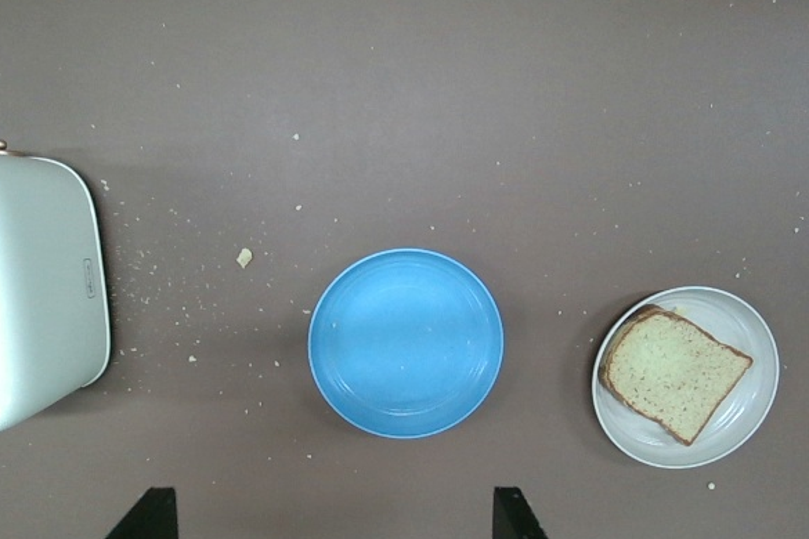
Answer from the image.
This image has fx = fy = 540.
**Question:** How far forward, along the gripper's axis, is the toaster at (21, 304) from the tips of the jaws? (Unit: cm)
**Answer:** 24.3 cm more.

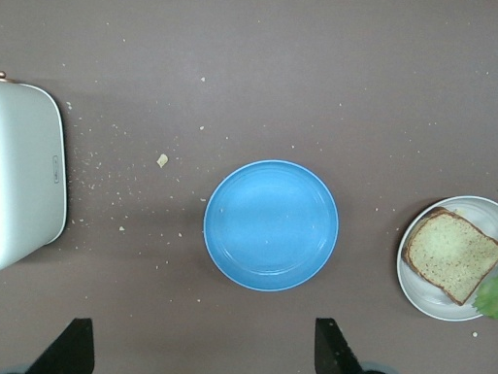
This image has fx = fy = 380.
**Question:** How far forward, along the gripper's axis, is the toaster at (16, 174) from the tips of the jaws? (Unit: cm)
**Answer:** 25.5 cm more.

